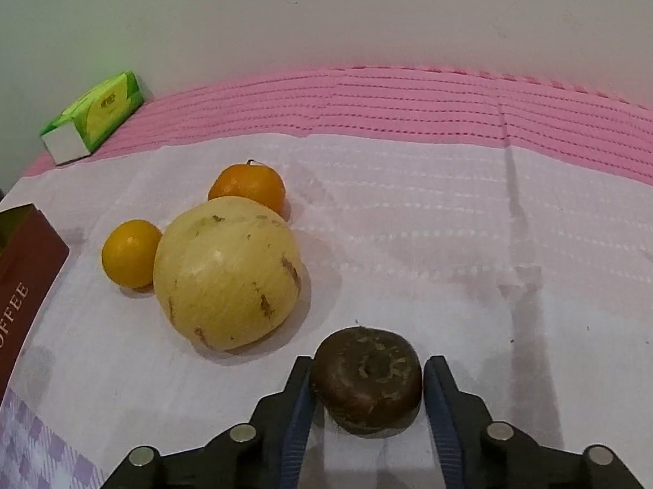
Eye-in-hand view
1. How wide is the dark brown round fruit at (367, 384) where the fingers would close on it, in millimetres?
35
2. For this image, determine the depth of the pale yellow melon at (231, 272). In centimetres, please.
11.1
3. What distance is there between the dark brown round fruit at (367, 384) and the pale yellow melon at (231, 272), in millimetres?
58
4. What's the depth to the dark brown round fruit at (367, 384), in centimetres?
10.0
